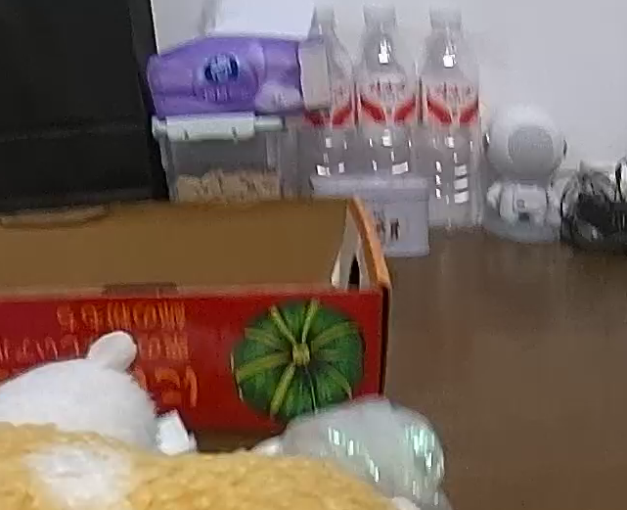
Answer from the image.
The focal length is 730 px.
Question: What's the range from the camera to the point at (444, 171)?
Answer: 73.6cm.

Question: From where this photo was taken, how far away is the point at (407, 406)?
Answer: 36.7cm.

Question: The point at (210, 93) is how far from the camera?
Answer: 61.4cm.

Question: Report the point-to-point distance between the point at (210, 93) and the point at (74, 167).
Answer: 15.0cm.

